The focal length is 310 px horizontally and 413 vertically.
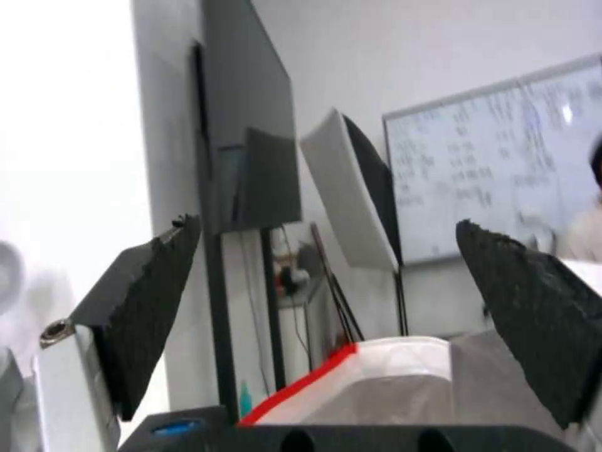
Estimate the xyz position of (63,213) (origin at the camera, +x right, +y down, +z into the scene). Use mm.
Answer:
(-625, -29, 796)

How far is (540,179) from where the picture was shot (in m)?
2.37

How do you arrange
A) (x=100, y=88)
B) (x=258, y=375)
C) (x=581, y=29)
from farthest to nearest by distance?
1. (x=581, y=29)
2. (x=258, y=375)
3. (x=100, y=88)

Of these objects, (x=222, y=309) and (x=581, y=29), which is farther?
(x=581, y=29)

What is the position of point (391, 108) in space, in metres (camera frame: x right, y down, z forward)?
(0.787, -0.786, 2.674)

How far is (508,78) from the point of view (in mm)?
2470

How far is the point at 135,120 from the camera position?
0.75 m

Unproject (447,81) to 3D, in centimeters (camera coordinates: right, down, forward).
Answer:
(122.6, -92.2, 255.9)

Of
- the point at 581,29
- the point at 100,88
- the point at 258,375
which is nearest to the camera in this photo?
the point at 100,88

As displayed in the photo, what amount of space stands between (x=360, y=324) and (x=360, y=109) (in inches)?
58.52

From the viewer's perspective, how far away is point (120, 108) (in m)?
0.75

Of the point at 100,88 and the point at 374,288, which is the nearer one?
the point at 100,88

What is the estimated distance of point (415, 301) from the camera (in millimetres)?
2742

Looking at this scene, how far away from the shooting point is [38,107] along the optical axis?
793mm

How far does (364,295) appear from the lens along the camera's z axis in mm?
2859

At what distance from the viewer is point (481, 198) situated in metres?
2.45

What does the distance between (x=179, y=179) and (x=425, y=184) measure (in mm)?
2155

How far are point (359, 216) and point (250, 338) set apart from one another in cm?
74.8

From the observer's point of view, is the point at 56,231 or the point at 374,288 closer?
the point at 56,231

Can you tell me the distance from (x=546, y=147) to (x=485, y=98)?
1.740ft

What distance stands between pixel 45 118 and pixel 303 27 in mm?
2462

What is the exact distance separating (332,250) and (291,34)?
5.160 ft

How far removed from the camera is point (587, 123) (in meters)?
2.27
